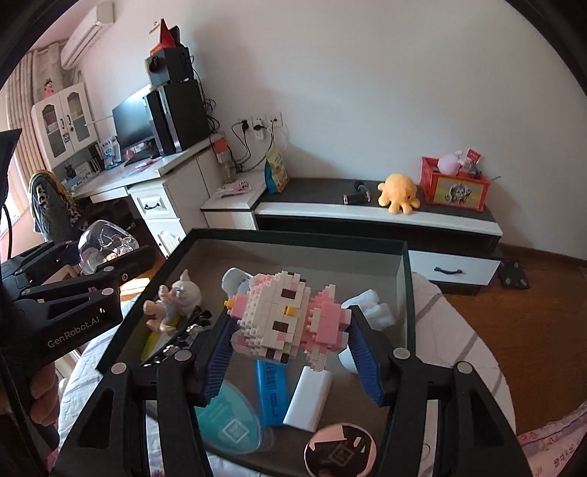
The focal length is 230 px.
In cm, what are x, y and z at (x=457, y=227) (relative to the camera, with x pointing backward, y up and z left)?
(-77.6, 5.8, -67.7)

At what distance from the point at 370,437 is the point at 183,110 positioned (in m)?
1.259

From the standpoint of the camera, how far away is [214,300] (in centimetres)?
25.6

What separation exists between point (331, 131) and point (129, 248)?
1115 mm

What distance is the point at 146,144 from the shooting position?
127.9 cm

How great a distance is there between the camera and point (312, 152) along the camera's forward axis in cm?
115.8

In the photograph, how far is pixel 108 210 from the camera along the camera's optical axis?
1214mm

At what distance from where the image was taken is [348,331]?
10.2cm

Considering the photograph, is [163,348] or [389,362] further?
[163,348]

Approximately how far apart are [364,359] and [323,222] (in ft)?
3.029

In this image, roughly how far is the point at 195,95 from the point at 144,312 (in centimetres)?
119.1

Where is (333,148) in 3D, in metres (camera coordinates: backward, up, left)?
(-1.112, 0.467, -0.203)

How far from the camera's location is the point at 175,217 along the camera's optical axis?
966mm

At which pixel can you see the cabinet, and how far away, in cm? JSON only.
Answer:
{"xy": [369, 210], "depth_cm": 91.8}

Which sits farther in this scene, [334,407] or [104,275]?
[334,407]

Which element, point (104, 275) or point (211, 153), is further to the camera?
point (211, 153)

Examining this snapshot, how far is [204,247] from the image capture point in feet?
1.006

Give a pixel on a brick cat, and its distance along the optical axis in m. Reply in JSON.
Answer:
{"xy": [291, 315], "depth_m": 0.093}

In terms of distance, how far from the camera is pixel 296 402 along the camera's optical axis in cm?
13.0
